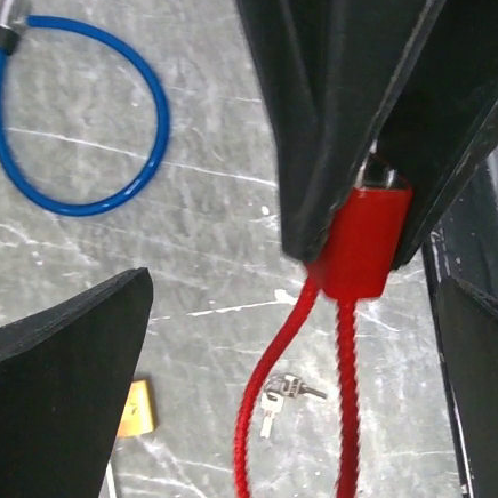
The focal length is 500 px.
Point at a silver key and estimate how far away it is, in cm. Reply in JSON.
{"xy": [271, 401], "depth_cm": 43.2}
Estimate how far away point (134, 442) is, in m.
0.44
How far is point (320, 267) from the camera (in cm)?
12.0
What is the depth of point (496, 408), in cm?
10.3
